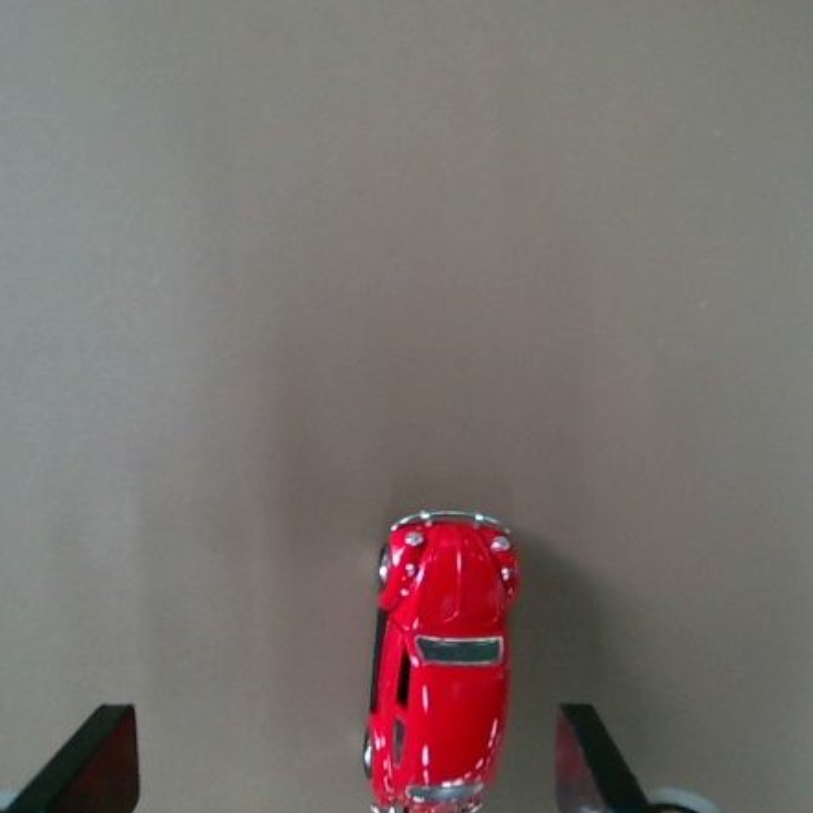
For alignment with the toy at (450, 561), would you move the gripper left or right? right
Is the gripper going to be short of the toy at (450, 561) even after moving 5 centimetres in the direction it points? Yep
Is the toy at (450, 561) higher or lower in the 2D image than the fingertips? Higher
